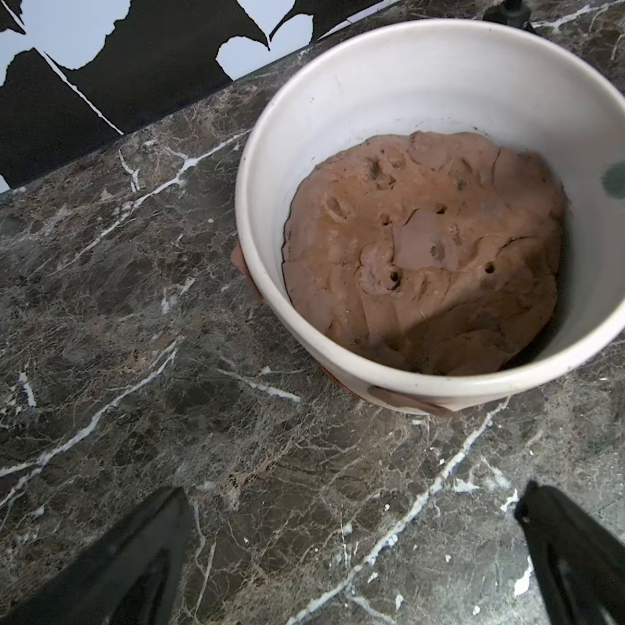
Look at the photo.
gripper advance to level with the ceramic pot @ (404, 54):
7.7 in
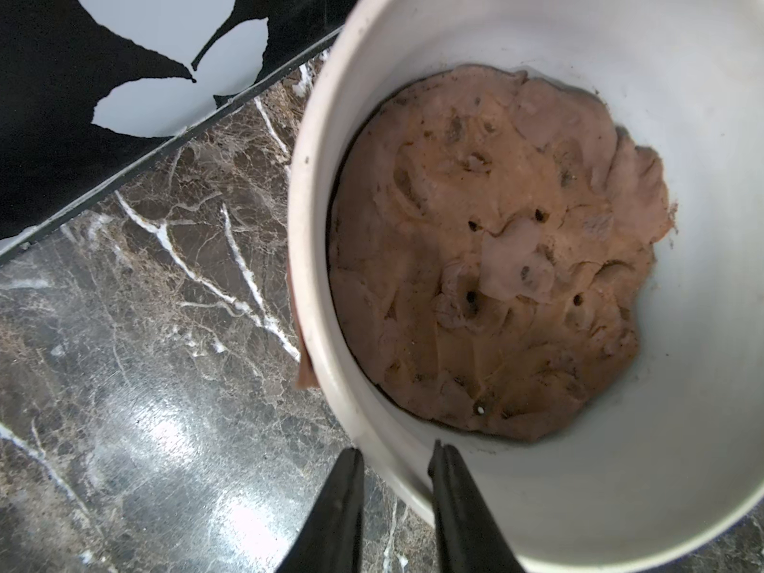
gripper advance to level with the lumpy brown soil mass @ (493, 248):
3.2 in
